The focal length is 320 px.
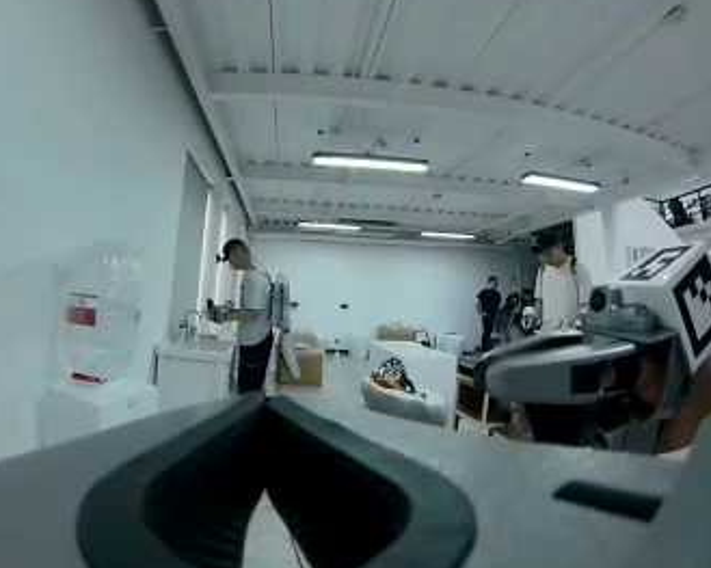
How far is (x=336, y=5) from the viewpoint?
1618mm

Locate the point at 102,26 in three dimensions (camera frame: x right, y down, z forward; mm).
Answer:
(-1136, -1235, 943)

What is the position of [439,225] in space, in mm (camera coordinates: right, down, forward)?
(1221, -814, 4721)

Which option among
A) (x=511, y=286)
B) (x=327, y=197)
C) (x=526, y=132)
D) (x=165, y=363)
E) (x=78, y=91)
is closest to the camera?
(x=78, y=91)

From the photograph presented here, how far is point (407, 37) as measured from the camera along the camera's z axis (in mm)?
1961

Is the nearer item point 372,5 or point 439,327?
point 372,5

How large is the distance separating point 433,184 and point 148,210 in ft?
11.462

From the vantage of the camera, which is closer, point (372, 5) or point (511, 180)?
point (372, 5)

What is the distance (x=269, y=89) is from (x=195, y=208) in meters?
1.226

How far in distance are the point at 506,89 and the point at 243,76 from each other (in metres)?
2.271

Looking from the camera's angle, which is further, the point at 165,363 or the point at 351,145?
the point at 351,145

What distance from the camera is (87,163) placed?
1034 mm

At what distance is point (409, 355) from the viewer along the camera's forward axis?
399.3 centimetres

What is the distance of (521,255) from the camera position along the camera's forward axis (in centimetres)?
519.3

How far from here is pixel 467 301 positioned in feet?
16.593

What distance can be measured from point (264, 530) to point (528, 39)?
3576 mm

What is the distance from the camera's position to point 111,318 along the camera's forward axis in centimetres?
90.3

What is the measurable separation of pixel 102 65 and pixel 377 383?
3.625 m

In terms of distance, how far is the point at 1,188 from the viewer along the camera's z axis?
59.2 centimetres

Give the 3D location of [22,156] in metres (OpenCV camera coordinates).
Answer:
(-1.086, -0.410, 0.663)

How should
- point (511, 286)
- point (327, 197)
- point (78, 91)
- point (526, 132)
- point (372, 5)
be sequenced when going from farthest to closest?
1. point (511, 286)
2. point (327, 197)
3. point (526, 132)
4. point (372, 5)
5. point (78, 91)

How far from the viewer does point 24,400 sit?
731 mm

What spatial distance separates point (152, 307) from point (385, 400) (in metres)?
2.433
